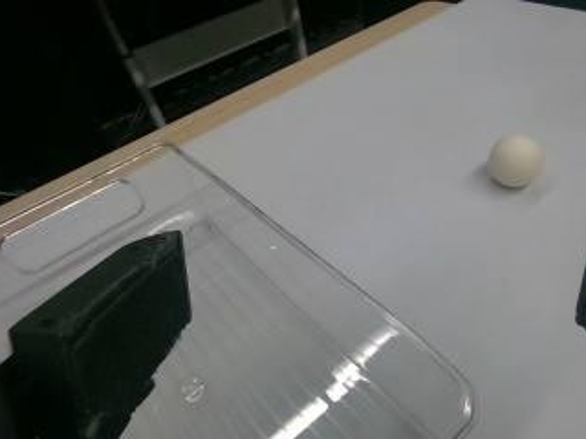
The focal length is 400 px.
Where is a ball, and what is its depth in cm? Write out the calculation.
Position in the image: (513, 163)
Opposite edges: (503, 187), (528, 136)
Size in the image = sqrt((528 - 503)^2 + (187 - 136)^2) = 57 px
Actual size: about 4.2 cm
Distance from the camera = focal length * actual size / size in the image = 400 * 4.2 / 57 = 29.5 cm
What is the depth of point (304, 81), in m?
0.53
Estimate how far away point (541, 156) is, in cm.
29.7
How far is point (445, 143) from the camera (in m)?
0.37
